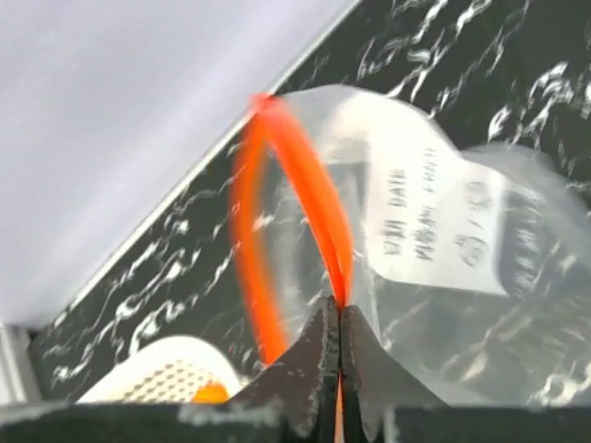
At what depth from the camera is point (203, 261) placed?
53.4 centimetres

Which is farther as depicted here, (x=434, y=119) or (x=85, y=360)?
(x=85, y=360)

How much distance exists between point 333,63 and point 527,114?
0.208 metres

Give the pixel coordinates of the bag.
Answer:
[515, 295]

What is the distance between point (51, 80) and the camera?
514 mm

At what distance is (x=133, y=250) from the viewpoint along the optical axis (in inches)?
23.47

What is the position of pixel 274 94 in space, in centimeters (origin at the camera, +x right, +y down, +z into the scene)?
(-2.2, -13.3, 56.4)

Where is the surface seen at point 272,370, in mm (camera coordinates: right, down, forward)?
(-4, 27, 96)

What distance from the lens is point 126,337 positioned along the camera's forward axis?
55.5 cm

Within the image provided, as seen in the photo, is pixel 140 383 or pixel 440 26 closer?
pixel 140 383

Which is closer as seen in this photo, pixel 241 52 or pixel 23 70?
pixel 23 70

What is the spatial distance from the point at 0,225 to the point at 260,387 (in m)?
0.587

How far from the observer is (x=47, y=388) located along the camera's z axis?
60.0 cm

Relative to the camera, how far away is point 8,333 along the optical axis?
671mm

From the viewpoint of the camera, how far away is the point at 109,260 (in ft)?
2.036

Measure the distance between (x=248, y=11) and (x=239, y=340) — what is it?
33.4 centimetres

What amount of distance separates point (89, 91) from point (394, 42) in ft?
0.985

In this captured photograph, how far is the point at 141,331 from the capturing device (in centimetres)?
54.7
